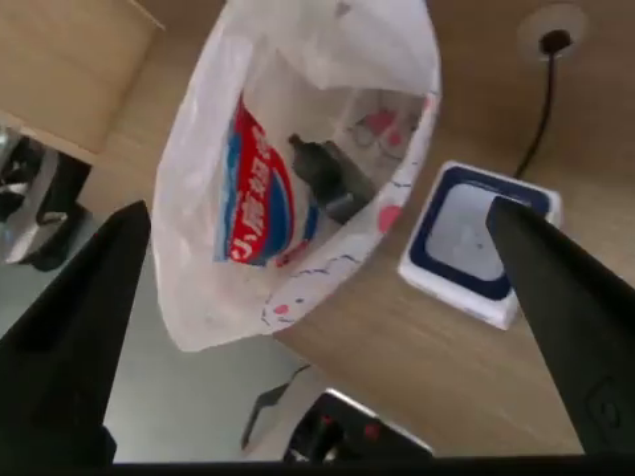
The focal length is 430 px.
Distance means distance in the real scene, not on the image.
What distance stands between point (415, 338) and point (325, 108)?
259 mm

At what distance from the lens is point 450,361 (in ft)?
1.236

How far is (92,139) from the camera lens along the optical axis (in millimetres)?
721

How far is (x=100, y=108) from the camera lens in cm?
70.6

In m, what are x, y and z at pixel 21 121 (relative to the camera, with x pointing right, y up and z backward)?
(-0.456, 0.181, -0.629)

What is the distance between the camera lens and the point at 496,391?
35.6 cm

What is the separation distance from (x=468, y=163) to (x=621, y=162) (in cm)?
11.7

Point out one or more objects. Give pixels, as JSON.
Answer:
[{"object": "blue-and-red packet", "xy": [251, 199]}, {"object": "white barcode scanner", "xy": [469, 239]}, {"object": "white plastic shopping bag", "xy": [196, 199]}, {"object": "dark pump bottle", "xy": [322, 179]}]

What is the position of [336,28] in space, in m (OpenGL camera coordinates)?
(0.016, 0.183, -0.379)

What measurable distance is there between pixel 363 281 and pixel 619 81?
11.05 inches

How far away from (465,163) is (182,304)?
302 mm

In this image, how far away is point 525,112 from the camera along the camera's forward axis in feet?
1.365

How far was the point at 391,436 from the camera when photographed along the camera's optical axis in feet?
1.246

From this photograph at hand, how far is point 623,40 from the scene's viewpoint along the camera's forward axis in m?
0.399

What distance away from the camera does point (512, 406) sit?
1.146ft
